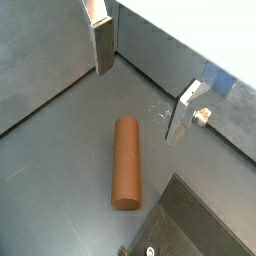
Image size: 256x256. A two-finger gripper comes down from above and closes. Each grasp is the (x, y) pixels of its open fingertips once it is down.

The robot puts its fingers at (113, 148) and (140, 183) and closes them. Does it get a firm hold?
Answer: No

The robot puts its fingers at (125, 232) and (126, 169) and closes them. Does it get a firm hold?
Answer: No

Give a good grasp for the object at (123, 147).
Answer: [[106, 164], [146, 165]]

